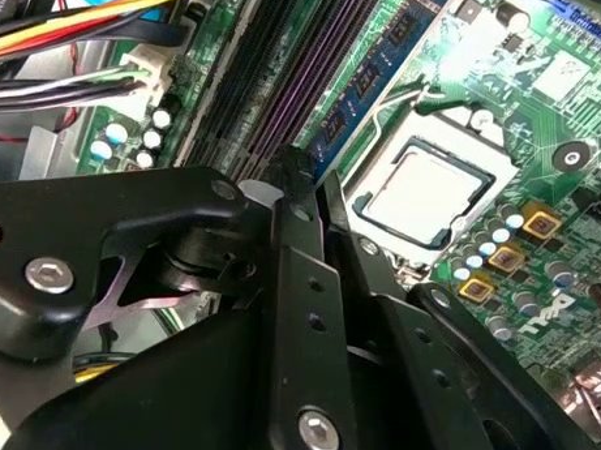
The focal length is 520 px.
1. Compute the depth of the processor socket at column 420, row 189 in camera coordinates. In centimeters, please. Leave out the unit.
18.8
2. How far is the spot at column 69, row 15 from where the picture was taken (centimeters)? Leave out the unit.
11.6
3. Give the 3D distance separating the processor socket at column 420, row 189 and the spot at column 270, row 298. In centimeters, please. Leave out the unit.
11.2
